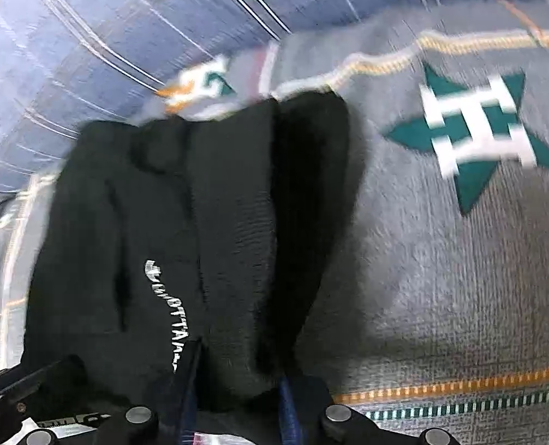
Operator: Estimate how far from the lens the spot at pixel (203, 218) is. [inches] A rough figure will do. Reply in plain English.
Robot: I'd estimate 5 in.
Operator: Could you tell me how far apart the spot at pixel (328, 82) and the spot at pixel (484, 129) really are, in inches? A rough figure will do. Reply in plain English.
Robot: Close to 4 in.
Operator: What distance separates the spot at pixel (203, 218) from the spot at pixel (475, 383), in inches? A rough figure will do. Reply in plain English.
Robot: Straight line: 5 in.
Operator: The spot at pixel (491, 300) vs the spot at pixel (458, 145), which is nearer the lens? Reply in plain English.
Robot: Going with the spot at pixel (491, 300).
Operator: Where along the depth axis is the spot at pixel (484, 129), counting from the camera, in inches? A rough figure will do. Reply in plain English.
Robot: It's roughly 6 in from the lens.
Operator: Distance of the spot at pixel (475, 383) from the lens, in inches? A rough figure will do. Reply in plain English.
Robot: It's 4 in away.
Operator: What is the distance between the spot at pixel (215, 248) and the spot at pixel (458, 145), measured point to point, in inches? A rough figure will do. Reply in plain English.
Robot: 5 in
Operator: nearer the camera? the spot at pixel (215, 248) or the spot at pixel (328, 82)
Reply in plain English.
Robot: The spot at pixel (215, 248), by the look of it.
